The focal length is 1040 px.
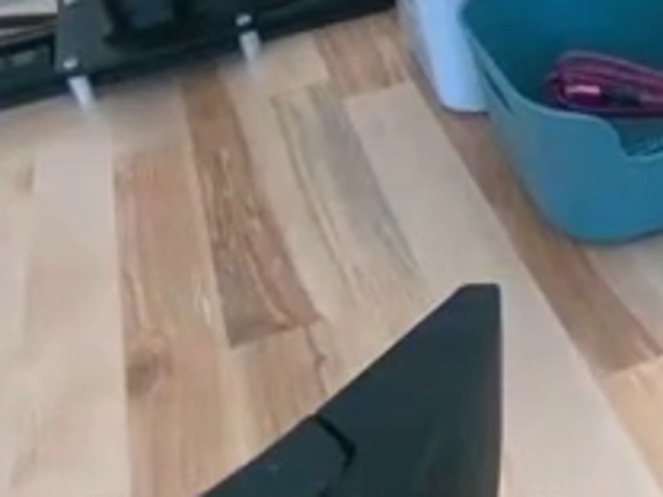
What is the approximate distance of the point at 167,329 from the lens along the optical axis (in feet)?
1.560

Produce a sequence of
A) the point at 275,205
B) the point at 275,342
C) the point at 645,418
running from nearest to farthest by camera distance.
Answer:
the point at 645,418
the point at 275,342
the point at 275,205

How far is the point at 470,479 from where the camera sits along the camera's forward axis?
0.082m

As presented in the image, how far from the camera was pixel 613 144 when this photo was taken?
0.406 meters

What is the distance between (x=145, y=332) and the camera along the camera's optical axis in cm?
47.7

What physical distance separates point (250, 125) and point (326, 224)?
11.6cm

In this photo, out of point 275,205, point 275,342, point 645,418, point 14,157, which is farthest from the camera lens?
point 14,157

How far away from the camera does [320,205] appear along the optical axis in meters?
0.526

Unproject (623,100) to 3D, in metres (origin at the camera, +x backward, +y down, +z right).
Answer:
(-0.487, -0.071, 0.141)

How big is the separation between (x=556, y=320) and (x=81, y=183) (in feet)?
0.946

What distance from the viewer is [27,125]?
658 mm

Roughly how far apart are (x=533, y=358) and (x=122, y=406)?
0.542ft

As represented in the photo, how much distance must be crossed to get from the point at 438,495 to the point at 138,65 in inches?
24.59

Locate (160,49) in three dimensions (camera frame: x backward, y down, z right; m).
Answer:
(-0.666, -0.125, -0.103)

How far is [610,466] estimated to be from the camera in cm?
36.0

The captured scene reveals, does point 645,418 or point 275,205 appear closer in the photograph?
point 645,418

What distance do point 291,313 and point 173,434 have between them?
0.073 m

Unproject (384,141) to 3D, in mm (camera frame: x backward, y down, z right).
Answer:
(-561, -58, 29)

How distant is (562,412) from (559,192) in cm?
10.1

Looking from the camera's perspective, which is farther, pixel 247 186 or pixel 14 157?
pixel 14 157

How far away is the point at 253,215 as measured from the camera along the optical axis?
0.531m

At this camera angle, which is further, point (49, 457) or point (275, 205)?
point (275, 205)

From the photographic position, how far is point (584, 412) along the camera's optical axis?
1.254ft
